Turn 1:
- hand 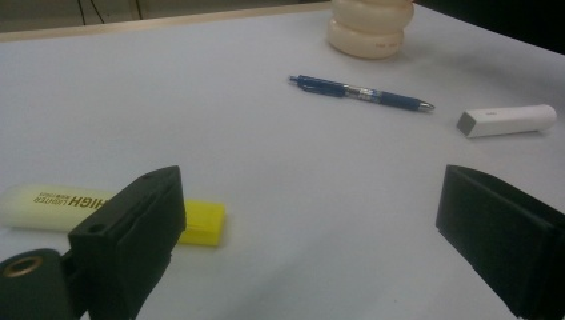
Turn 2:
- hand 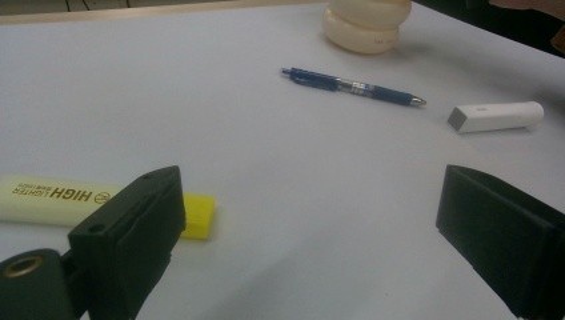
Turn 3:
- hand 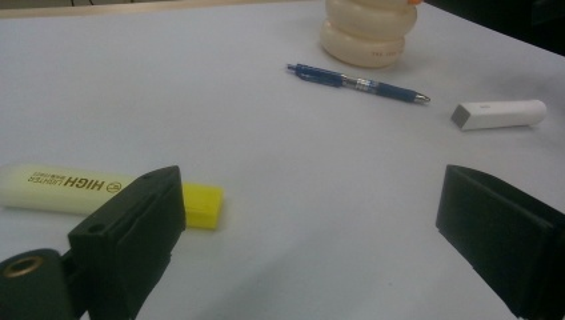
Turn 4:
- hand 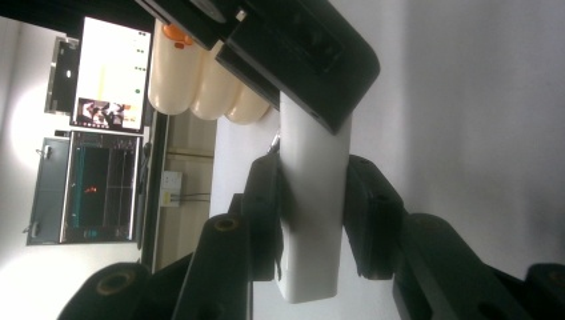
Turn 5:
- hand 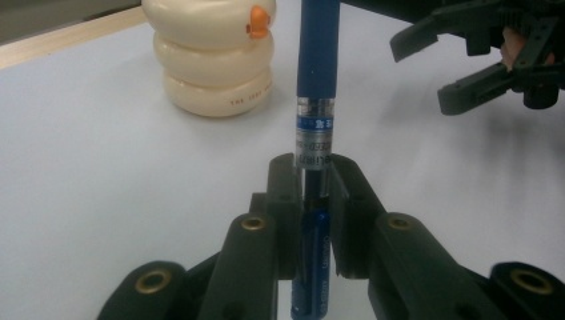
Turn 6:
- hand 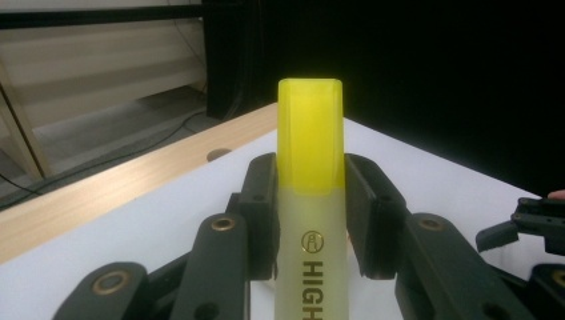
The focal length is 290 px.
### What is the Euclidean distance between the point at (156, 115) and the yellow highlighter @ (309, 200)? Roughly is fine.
~75 inches

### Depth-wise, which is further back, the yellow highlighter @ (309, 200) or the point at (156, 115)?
The point at (156, 115)

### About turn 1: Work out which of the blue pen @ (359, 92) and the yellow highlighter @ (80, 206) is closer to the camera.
The yellow highlighter

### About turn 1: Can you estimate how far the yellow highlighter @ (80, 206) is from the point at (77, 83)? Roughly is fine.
~7 inches

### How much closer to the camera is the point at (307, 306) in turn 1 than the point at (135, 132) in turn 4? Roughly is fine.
63 inches

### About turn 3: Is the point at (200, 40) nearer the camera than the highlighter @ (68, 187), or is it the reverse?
The highlighter @ (68, 187)

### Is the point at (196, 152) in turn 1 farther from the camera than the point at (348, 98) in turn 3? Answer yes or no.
No

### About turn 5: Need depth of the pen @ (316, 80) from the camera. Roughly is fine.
~3 inches

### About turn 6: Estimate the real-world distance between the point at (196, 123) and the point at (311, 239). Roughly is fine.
~70 inches

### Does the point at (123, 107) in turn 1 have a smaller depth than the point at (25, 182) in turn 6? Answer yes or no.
Yes

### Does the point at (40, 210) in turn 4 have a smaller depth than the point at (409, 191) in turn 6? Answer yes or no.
No

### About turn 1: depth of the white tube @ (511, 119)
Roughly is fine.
~10 inches

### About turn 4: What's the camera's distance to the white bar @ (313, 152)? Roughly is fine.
~3 inches

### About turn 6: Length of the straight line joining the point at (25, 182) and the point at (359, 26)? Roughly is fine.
~57 inches

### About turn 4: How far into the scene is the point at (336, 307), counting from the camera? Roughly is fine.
~6 inches

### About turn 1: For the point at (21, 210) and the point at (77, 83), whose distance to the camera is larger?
The point at (77, 83)

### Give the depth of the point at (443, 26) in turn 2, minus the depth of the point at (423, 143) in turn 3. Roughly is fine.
10 inches

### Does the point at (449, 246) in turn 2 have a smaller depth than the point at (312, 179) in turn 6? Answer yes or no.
No

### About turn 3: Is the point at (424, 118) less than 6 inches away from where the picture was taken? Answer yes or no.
No

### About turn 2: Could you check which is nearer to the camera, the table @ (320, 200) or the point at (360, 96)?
The table @ (320, 200)

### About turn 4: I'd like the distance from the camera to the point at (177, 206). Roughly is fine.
~56 inches

